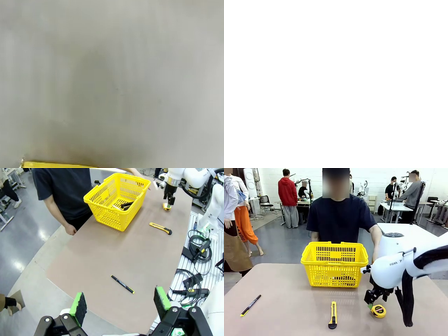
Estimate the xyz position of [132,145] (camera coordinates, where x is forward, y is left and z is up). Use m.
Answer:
(0.184, -0.014, -0.040)

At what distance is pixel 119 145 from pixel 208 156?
0.227 feet

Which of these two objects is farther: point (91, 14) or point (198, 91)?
point (198, 91)

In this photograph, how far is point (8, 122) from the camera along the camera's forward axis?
16.6cm

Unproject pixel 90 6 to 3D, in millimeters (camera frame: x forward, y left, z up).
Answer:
(164, 12, 46)

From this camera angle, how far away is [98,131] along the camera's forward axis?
0.583 ft

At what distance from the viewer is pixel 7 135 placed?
0.167 meters

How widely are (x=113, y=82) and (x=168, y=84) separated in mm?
36

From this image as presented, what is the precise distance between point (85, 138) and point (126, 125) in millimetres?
27

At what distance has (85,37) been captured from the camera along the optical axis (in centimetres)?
16.6

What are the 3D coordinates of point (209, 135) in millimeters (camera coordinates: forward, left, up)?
(193, -70, -34)

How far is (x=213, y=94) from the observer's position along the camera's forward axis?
188mm

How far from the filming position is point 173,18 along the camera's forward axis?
0.174 metres

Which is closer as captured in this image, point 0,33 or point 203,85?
point 0,33

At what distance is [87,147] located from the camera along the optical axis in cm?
17.8

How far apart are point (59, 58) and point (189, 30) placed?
0.274 feet

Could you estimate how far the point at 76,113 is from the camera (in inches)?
6.82

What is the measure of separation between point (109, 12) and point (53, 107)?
0.067 metres

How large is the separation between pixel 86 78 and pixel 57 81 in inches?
0.70

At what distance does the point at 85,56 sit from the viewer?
0.552 ft
